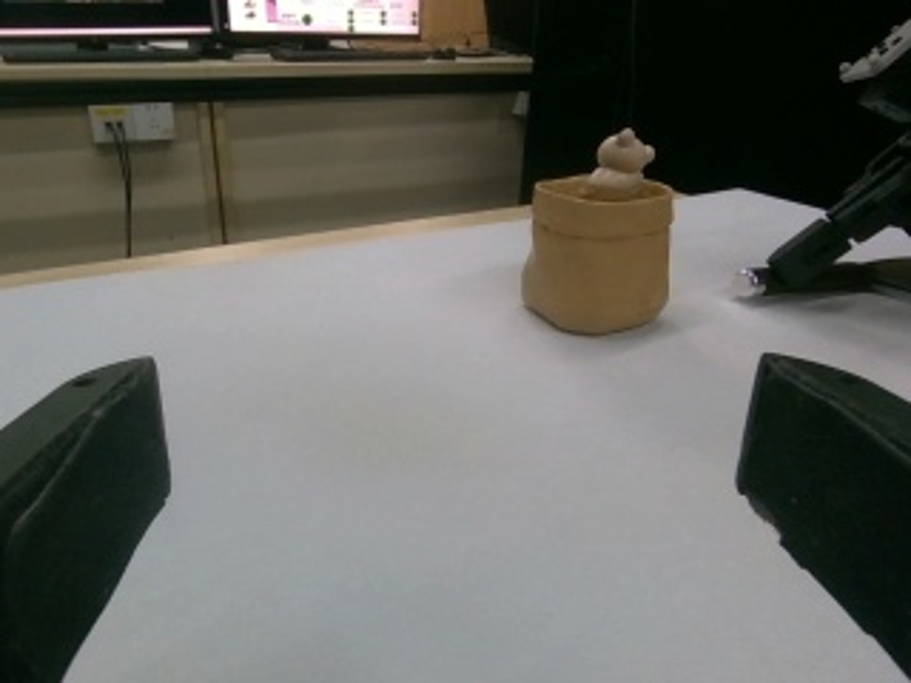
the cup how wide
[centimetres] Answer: 7.4cm
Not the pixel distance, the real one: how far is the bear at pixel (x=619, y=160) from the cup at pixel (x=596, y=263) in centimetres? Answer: 7.0cm
